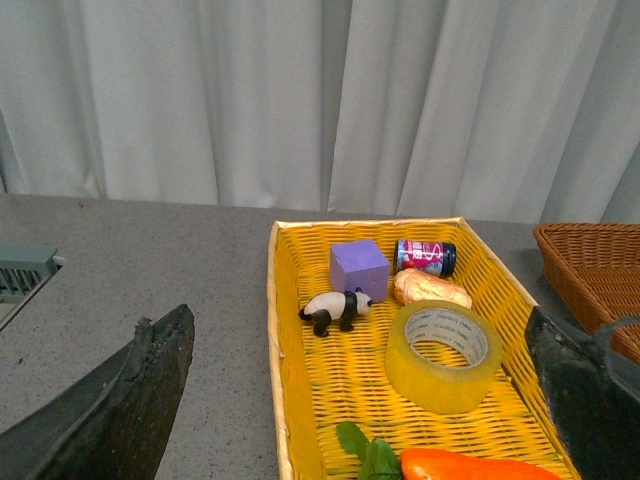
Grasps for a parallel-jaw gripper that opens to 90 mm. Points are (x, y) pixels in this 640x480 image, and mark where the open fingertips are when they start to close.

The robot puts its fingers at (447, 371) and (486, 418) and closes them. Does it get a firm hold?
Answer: Yes

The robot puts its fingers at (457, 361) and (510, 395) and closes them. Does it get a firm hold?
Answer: Yes

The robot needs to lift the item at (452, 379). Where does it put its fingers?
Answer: [[455, 365], [486, 418]]

